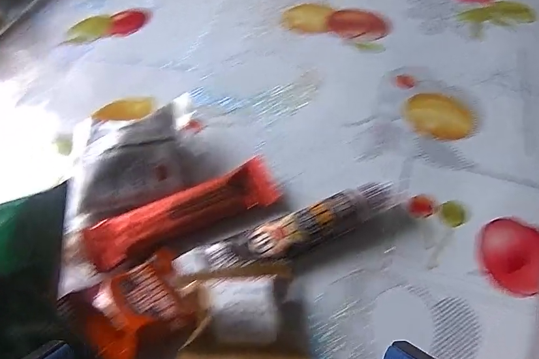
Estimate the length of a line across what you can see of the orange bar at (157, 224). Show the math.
Physical size ≈ 12.5 cm
Edge pixels: (82, 256), (272, 177)
Apparent size = √((272 − 82)² + (256 − 177)²) = 206 px
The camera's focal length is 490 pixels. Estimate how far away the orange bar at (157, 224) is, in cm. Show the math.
Depth = focal length × physical size / apparent size = 490 × 12.5 / 206 = 29.7 cm
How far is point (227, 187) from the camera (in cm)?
29.2
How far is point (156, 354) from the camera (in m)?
0.247
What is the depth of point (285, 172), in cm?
31.4
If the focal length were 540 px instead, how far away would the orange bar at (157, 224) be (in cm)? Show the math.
Depth = focal length × physical size / apparent size = 540 × 12.5 / 206 = 32.8 cm
